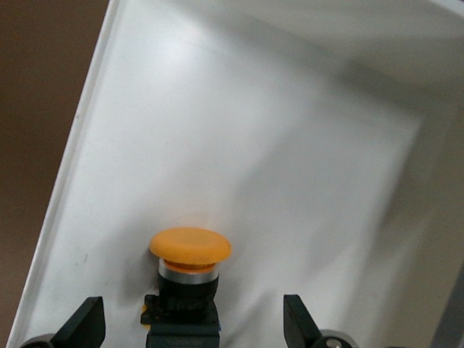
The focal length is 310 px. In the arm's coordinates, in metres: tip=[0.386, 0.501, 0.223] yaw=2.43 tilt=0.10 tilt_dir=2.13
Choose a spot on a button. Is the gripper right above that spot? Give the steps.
Button: at (189, 272)
Going straight down, the gripper lands at: (193, 301)
Error right in the picture ~ -0.002 m
Error up in the picture ~ 0.027 m
Picture right, in the arm's axes = (cos(yaw), sin(yaw)) = (cos(2.43), sin(2.43)) = (-0.757, 0.653)
Picture up, in the arm's axes = (-sin(yaw), cos(yaw)) = (-0.653, -0.757)
Move = error right * picture right + error up * picture up = -0.002 * (-0.757, 0.653) + 0.027 * (-0.653, -0.757) = (-0.016, -0.022) m
Target = tip + move = (0.386, 0.501) + (-0.016, -0.022) = (0.370, 0.479) m
Length of the move = sqrt((-0.016)**2 + (-0.022)**2) = 0.027 m
Lined up (within 0.02 m)? 0.027 >= 0.02, so no
